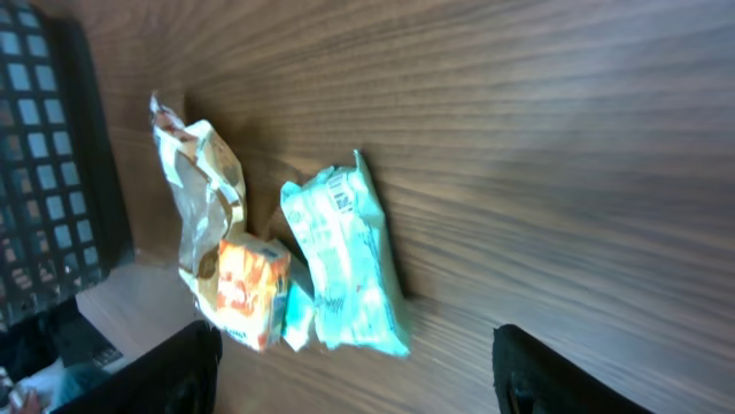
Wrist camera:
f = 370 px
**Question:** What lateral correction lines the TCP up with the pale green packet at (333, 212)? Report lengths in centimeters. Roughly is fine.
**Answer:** 2 centimeters left.

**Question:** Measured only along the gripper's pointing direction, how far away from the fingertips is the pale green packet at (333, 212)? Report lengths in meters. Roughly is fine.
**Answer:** 0.14 meters.

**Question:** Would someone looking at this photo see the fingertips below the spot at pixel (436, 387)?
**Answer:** No.

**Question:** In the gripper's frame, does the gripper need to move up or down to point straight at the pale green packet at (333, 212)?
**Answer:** Down.

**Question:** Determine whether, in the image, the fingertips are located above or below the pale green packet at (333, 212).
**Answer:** Below.

